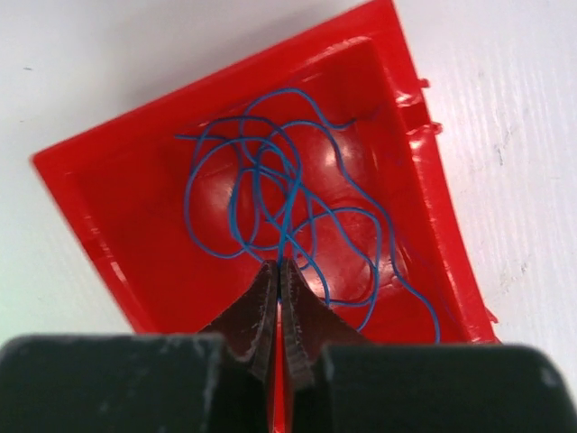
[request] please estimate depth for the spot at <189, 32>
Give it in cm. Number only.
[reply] 18
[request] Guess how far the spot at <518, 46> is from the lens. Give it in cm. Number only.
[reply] 18
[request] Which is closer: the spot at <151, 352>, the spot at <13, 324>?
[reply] spot at <151, 352>
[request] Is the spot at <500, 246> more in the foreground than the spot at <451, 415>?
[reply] Nope.
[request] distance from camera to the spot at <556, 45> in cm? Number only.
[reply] 18
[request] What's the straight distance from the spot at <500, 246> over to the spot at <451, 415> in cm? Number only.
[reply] 21
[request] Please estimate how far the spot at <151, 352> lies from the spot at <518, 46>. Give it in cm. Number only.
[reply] 21
